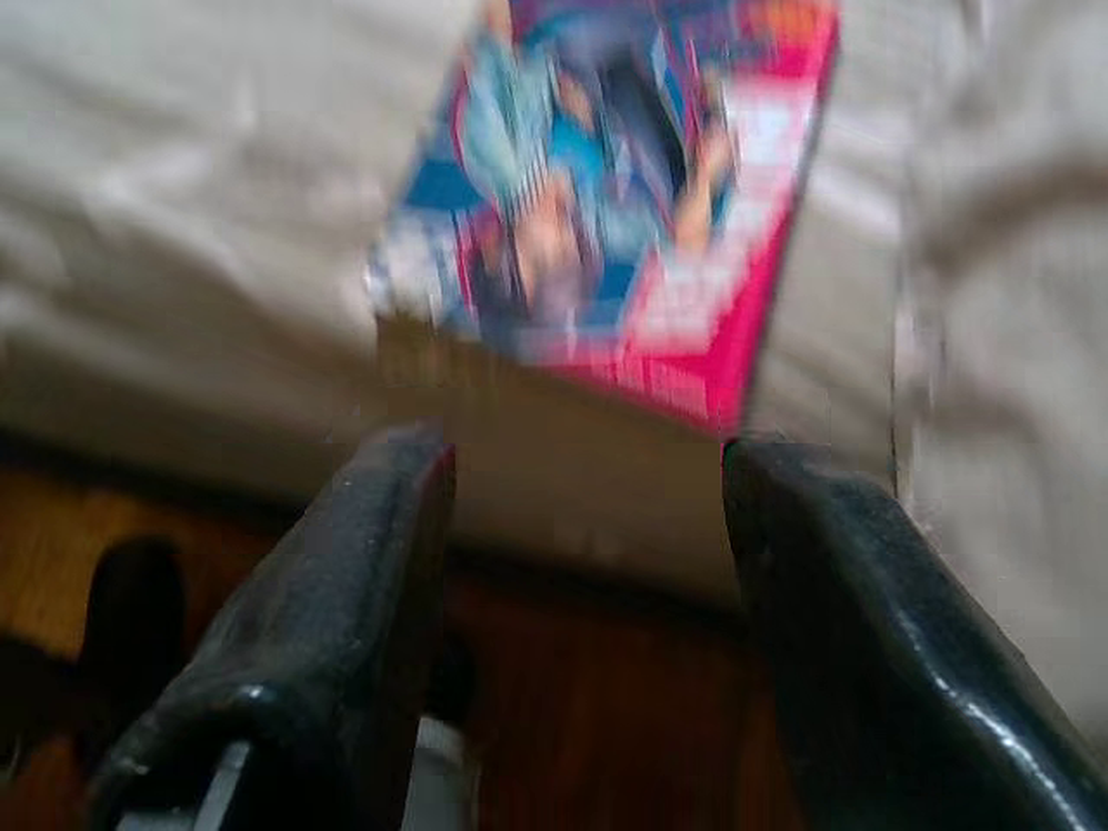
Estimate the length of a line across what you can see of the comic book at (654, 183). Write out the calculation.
True span: about 14.6 cm
Endpoints: (437, 123), (788, 221)
Span in the image = sqrt((788 - 437)^2 + (221 - 123)^2) = 364 px
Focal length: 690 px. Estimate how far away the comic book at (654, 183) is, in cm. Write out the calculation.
Depth = focal length * true span / span in the image = 690 * 14.6 / 364 = 27.7 cm
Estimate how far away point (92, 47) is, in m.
0.268
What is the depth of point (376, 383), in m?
0.266
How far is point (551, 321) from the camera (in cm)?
26.4
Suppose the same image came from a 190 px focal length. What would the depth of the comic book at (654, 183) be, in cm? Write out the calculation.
Depth = focal length * true span / span in the image = 190 * 14.6 / 364 = 7.6 cm
